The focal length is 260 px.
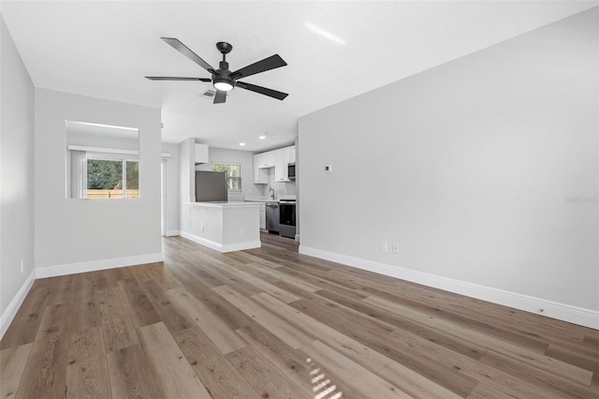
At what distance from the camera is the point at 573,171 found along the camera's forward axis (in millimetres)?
2213

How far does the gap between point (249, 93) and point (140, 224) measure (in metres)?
2.70

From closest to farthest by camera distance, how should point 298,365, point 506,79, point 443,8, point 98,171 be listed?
point 298,365
point 443,8
point 506,79
point 98,171

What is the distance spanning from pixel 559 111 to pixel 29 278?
225 inches

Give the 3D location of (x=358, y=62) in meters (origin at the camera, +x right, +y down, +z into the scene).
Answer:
(0.66, -1.51, 2.90)

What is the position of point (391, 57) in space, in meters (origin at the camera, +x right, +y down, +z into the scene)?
(0.98, -1.51, 2.80)

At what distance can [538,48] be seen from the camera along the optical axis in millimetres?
2350

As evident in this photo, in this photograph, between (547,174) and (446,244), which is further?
(446,244)

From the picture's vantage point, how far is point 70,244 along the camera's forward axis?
12.1 feet

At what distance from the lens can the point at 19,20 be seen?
2.18 meters

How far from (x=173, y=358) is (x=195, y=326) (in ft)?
1.42

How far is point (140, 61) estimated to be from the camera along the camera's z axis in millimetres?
2834

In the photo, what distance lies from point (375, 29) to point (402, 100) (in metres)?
1.21

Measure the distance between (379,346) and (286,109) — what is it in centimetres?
374

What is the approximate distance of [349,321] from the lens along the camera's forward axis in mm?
2238

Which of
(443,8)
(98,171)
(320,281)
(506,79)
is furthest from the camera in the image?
(98,171)

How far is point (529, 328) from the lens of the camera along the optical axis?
2129 mm

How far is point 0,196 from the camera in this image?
6.77ft

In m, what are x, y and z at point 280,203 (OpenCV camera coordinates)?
(-0.51, 0.11, 7.02)

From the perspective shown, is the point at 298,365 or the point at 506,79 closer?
the point at 298,365

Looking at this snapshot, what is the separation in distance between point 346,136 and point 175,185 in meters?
5.25

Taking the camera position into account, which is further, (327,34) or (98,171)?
(98,171)

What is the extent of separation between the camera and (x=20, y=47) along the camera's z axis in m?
2.56
